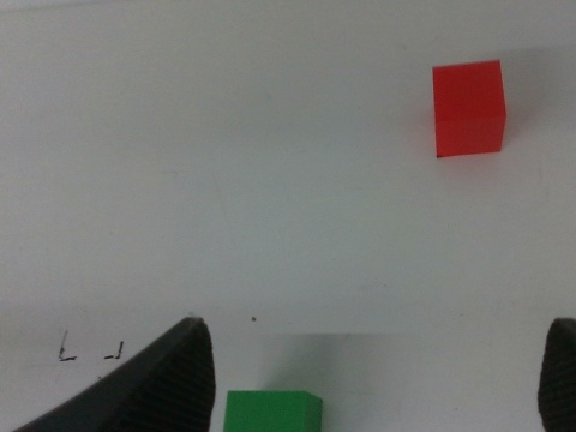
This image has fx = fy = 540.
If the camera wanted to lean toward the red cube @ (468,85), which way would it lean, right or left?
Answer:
right
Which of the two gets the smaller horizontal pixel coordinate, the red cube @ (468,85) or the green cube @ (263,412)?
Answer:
the green cube
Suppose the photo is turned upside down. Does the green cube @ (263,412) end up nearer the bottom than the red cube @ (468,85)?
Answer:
no
